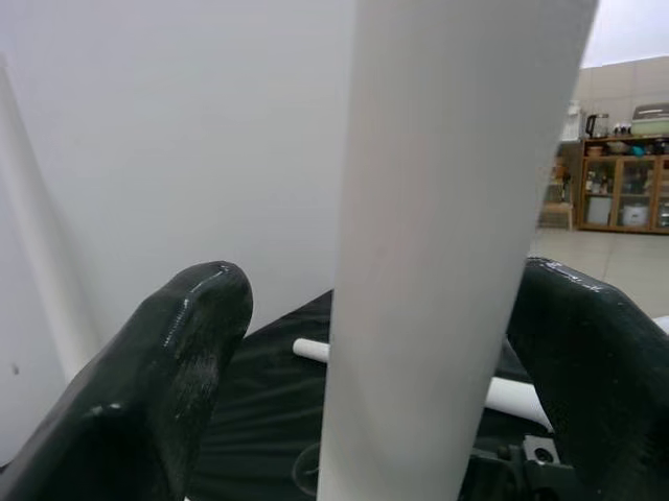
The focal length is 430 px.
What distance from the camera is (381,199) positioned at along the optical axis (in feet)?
0.219

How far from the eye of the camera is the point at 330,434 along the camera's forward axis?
8.8 centimetres

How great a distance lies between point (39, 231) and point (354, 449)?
49.3 centimetres

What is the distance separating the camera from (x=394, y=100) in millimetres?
61

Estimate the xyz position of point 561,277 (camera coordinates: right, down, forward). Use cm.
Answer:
(4.0, 0.5, 7.6)

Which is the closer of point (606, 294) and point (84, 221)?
point (606, 294)

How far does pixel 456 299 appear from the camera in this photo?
7.1 cm

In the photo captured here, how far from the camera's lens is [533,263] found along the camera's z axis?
0.085m

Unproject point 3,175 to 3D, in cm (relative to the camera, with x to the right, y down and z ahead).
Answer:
(-33.4, -7.2, 42.2)

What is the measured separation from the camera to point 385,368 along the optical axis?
7.7 cm

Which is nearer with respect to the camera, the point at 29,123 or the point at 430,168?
the point at 430,168

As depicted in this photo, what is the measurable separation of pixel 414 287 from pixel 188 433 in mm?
43

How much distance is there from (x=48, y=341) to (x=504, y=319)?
1.754ft

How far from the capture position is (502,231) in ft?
0.226

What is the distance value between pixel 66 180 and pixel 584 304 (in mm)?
541

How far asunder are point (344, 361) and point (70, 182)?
20.10 inches

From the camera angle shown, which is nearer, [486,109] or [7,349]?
[486,109]

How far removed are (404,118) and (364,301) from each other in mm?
31

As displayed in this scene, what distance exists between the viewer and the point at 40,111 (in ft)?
1.485

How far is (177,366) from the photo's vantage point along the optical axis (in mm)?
61

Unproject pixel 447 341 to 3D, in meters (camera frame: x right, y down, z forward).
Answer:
(0.019, 0.016, 0.074)
